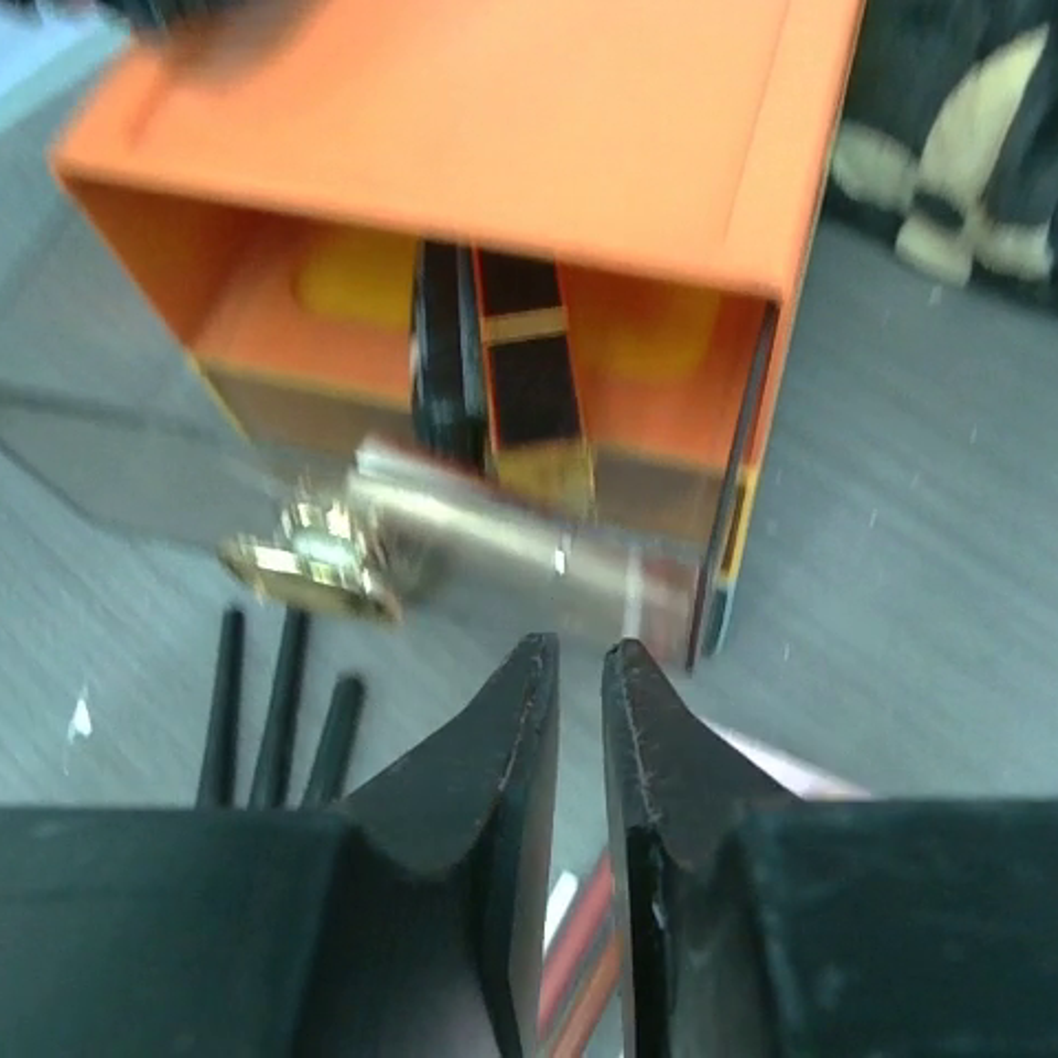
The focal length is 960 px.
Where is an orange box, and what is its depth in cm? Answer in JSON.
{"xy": [589, 133], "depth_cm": 20.1}
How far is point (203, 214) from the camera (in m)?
0.251
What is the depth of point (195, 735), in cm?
37.3
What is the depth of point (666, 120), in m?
0.202
